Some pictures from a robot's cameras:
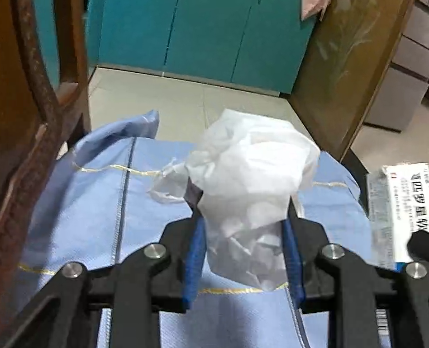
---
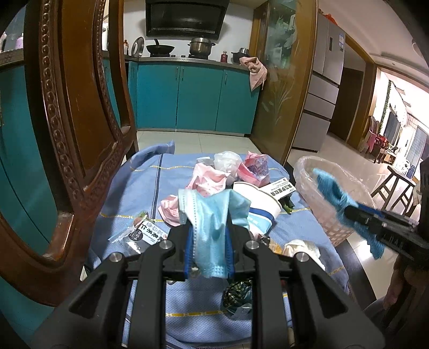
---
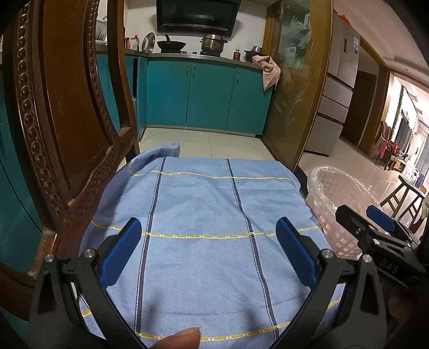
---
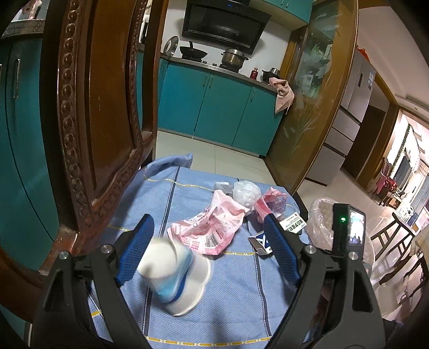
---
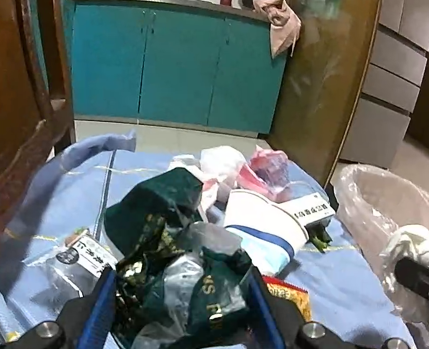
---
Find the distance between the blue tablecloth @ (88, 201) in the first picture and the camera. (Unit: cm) 28.9
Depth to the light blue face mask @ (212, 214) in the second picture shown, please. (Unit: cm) 10.1
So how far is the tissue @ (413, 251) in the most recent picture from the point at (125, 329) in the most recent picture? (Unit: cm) 18.1
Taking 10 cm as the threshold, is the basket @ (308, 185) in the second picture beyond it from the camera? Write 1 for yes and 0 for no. 1
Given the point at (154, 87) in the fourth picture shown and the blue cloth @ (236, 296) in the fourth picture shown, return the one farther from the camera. point at (154, 87) in the fourth picture shown
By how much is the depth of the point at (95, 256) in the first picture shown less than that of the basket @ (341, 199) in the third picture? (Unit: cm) 15.1
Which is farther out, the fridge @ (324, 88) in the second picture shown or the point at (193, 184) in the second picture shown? fridge @ (324, 88) in the second picture shown
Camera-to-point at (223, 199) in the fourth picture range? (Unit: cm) 28.1
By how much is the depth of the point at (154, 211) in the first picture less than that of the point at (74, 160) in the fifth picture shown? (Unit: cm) 10.0
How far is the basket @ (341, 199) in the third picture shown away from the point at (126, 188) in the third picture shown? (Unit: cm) 59.5
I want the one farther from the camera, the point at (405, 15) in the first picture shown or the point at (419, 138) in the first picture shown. point at (419, 138) in the first picture shown
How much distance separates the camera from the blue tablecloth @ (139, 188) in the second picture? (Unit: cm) 31.7
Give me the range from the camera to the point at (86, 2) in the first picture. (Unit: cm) 95.6
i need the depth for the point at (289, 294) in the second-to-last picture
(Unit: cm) 18.9
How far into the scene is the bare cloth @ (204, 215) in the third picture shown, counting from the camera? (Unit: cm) 27.6
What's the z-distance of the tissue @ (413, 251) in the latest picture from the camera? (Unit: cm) 16.2
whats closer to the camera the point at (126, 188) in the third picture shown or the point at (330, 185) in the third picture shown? point at (126, 188) in the third picture shown
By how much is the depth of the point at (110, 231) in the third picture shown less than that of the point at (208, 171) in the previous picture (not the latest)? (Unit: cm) 106.7
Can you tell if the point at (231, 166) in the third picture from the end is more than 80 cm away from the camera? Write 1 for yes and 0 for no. 0
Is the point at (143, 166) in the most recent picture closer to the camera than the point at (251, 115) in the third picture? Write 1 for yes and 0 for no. 1
